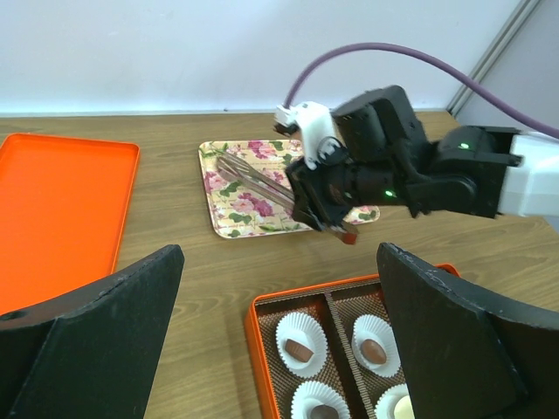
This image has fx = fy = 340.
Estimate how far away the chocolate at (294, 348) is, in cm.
42.8
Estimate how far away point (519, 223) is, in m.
0.71
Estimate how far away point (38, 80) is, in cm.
57.2
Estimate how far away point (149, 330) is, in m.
0.11
